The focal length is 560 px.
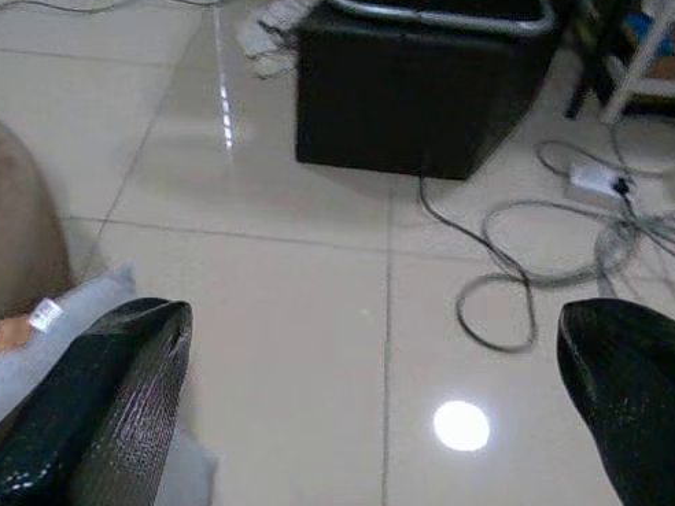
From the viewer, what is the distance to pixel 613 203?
3.685ft

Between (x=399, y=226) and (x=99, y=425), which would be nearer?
(x=99, y=425)

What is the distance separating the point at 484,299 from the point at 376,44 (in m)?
0.47

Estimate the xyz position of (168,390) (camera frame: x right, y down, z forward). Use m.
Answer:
(-0.028, 0.023, 0.091)

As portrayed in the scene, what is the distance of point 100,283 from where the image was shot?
535 mm

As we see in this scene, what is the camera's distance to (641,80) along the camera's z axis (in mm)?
1239

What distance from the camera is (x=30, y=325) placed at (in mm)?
487

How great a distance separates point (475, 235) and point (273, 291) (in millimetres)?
399

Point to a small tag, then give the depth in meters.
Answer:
[43, 316], 0.492 meters

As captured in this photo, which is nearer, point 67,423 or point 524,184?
point 67,423

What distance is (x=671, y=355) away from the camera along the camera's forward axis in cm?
7.4

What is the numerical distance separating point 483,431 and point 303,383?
0.28 m

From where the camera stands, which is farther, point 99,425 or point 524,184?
point 524,184

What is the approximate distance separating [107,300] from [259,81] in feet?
3.03

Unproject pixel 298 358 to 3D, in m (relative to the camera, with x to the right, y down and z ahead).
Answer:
(-0.062, 0.169, 0.880)

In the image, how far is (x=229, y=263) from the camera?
0.98 m

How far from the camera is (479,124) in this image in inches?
41.08

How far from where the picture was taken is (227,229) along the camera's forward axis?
3.389 ft
